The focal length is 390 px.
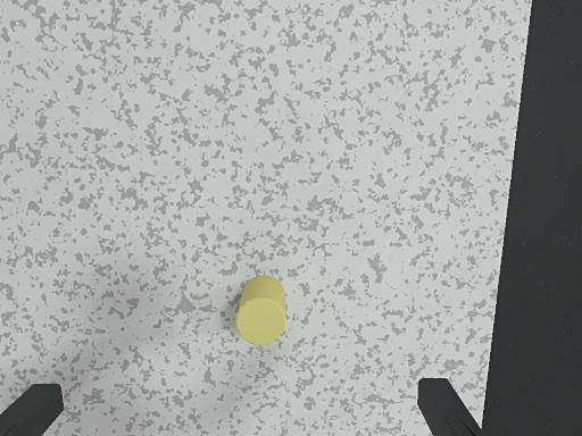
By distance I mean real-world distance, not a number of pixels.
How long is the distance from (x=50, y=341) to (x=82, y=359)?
0.023 metres

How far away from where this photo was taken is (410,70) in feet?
0.750

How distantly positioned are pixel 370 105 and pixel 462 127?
2.29 inches

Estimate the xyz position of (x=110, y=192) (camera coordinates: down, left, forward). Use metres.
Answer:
(-0.016, 0.109, 0.234)

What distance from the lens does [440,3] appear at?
223 millimetres

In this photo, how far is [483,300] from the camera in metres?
0.251

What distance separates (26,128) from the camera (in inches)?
8.96

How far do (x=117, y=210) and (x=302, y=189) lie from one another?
0.114 metres

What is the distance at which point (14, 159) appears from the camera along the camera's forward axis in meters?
0.230

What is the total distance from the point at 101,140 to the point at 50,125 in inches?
1.20

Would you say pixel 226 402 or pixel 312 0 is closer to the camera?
pixel 312 0

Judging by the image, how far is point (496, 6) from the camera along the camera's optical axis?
22.4 centimetres

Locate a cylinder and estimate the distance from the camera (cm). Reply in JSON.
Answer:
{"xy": [262, 311], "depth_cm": 20.4}

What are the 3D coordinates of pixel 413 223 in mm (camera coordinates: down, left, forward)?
(3, -77, 242)

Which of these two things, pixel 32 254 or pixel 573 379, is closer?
pixel 32 254

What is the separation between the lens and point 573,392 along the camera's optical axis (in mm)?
1131

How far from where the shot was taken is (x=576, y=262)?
1.072 meters
